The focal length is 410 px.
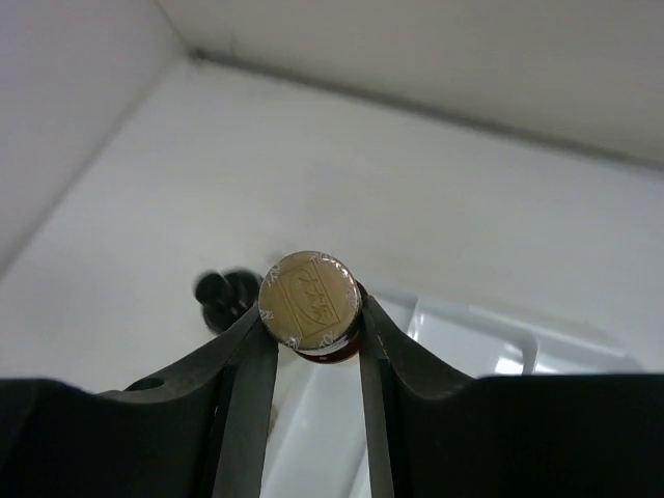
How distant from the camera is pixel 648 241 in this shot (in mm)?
369

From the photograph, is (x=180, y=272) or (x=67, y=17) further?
(x=67, y=17)

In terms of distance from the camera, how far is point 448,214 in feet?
1.396

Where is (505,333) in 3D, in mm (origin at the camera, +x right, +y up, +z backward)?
(149, -71, -355)

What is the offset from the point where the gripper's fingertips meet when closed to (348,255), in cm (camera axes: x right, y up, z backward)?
(2.0, 1.5, -28.4)

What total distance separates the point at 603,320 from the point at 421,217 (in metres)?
0.188

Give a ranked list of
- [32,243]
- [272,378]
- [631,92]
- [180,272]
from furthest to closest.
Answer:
[32,243] → [180,272] → [631,92] → [272,378]

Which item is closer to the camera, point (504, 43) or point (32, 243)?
point (504, 43)

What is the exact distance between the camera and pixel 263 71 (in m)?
0.587

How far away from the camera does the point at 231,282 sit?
30.1cm

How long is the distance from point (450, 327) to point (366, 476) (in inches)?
5.81

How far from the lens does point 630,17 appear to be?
1.033 feet

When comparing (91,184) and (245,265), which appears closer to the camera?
(245,265)

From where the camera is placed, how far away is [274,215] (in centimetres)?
47.7

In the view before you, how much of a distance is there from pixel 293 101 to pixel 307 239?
8.28 inches

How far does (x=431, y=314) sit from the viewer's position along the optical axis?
0.383m

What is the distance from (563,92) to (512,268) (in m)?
0.181

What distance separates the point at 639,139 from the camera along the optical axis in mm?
399

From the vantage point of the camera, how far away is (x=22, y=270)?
54.0 cm

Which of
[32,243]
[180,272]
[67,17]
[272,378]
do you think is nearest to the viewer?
[272,378]

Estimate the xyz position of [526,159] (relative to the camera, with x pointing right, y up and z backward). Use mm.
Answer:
(204, 98, -431)

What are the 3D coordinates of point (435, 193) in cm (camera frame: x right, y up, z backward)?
(10.8, 6.3, -43.9)

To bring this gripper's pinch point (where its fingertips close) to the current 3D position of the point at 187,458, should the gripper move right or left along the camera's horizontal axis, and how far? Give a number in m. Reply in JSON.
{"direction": "left", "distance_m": 0.017}

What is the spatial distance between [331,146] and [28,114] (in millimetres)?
387

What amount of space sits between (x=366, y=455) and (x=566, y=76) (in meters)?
0.391

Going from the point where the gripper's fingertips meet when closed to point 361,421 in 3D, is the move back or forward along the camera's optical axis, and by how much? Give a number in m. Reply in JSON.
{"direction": "forward", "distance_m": 0.212}

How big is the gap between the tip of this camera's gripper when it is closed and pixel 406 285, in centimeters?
26.5
